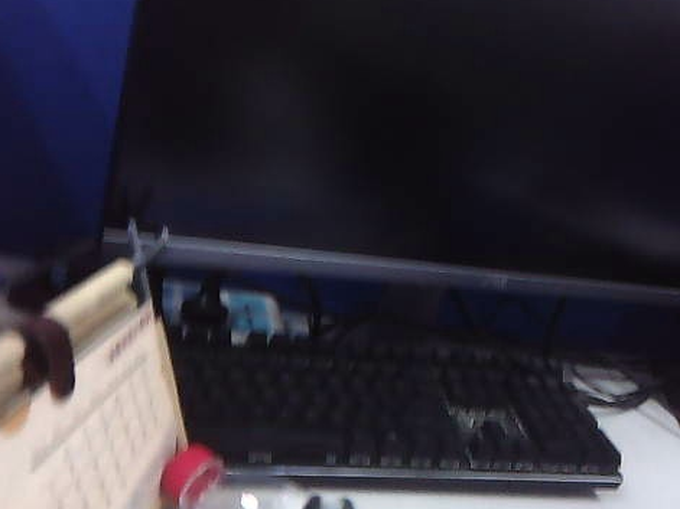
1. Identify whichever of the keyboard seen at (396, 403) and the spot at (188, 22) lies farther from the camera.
keyboard seen at (396, 403)
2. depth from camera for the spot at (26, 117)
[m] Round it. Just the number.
0.56
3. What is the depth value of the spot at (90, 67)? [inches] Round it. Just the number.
22
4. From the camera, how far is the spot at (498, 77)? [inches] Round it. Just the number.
18
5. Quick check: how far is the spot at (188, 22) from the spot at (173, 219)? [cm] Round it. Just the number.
12
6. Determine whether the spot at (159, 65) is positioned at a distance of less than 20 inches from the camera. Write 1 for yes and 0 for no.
1
